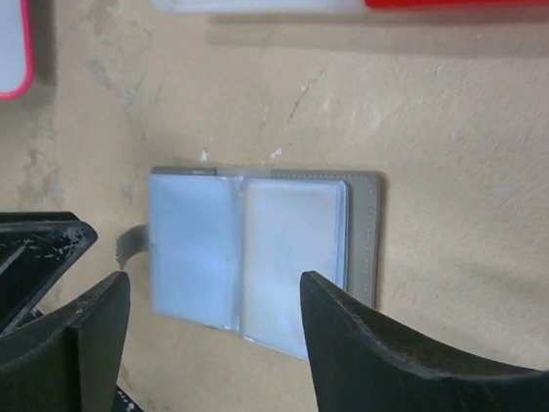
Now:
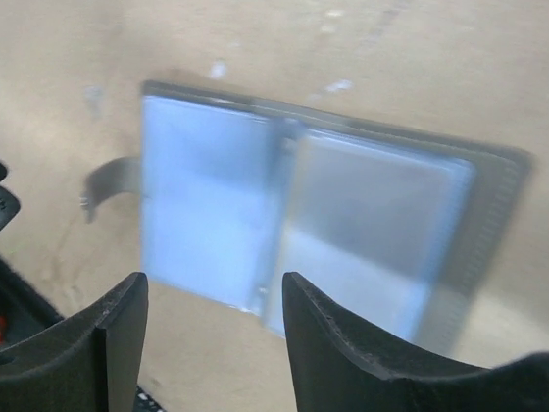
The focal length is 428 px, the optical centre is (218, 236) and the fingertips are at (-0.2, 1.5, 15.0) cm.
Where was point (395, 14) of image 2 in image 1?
[300, 103]
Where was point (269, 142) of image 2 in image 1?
[228, 195]
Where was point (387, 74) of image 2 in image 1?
[300, 139]
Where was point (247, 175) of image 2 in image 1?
[217, 220]
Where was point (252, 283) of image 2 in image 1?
[231, 308]
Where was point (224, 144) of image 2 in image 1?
[200, 200]
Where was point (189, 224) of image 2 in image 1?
[183, 263]
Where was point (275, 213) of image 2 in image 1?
[239, 247]
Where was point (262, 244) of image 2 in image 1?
[233, 274]
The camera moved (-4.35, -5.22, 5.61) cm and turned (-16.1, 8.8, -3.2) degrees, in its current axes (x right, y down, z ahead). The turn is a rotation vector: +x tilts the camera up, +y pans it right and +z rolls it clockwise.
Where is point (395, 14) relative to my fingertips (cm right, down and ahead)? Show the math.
Match in image 1: (300, 103)
Lens distortion: small
Corrected for the turn = (300, 103) rotated by (16.1, -8.8, 3.2) degrees = (251, -38)
Parallax in x = 251 - 395 = -144 px
Pixels from centre = 251 - 218 = 33 px
Depth = (focal length * move right - pixels from centre * move ahead) / parallax = (428 * (-4.35) - 33 * 5.61) / (-144) = (-1861.8 - 185.13) / (-144) = -2046.93 / (-144) = 14.2 cm
Right of the camera = (x - centre x) * depth / focal length = (395 - 218) * 14.2 / 428 = 5.9 cm
Down from the camera = (y - centre y) * depth / focal length = (14 - 236) * 14.2 / 428 = -7.4 cm
Offset = (right, down, depth) - fingertips = (5.9, -7.4, 14.2) - (-0.2, 1.5, 15.0) = (6.1, -8.9, -0.8) cm
Between the fingers? no
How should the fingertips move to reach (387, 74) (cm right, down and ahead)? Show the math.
Match in image 1: (300, 139)
Lens distortion: small
Corrected for the turn = (300, 139) rotated by (16.1, -8.8, 3.2) degrees = (247, 7)
Parallax in x = 247 - 387 = -140 px
Pixels from centre = 247 - 218 = 29 px
Depth = (focal length * move right - pixels from centre * move ahead) / parallax = (428 * (-4.35) - 29 * 5.61) / (-140) = (-1861.8 - 162.69) / (-140) = -2024.49 / (-140) = 14.5 cm
Right of the camera = (x - centre x) * depth / focal length = (387 - 218) * 14.5 / 428 = 5.7 cm
Down from the camera = (y - centre y) * depth / focal length = (74 - 236) * 14.5 / 428 = -5.5 cm
Offset = (right, down, depth) - fingertips = (5.7, -5.5, 14.5) - (-0.2, 1.5, 15.0) = (5.9, -7.0, -0.5) cm
Between the fingers? no
